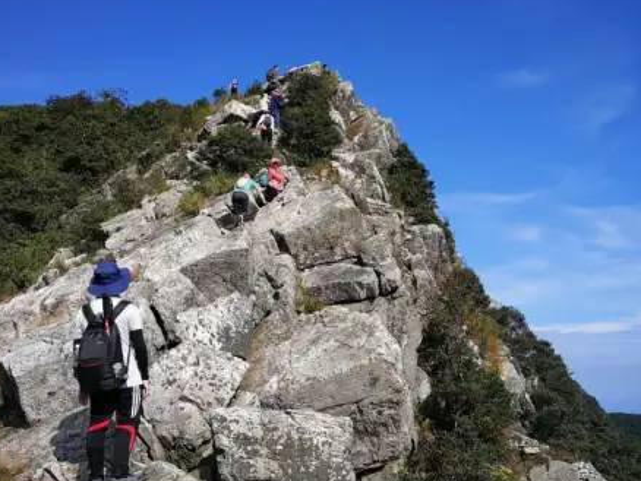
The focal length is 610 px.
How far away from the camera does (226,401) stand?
9115 millimetres

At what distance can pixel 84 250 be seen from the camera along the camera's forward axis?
16.2 m

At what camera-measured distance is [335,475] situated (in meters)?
7.86

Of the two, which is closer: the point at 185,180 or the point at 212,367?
the point at 212,367

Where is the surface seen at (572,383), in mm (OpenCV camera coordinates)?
(12657, 7196, 30897)

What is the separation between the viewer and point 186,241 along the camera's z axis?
11960mm

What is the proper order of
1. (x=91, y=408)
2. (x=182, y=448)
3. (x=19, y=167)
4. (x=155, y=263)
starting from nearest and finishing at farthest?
(x=91, y=408), (x=182, y=448), (x=155, y=263), (x=19, y=167)

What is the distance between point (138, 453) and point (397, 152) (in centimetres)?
1775

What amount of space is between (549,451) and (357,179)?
937 cm

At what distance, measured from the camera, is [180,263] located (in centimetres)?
1112

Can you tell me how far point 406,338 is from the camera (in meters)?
13.4

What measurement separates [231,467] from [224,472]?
109mm

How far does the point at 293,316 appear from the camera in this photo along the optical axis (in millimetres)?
11388

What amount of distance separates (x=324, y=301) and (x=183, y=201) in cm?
548

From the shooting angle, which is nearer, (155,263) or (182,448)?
(182,448)

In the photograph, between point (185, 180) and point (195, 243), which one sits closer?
point (195, 243)

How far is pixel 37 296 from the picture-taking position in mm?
12065

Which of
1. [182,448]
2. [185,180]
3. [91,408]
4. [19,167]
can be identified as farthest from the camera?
[19,167]

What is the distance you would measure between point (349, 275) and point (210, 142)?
8160 millimetres

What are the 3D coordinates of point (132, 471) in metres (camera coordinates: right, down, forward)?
(-2.15, 2.65, 7.00)

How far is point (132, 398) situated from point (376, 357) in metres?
4.18

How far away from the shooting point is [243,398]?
9187mm

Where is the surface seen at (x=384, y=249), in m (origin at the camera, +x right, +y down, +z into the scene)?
(1.45, 0.20, 13.96)
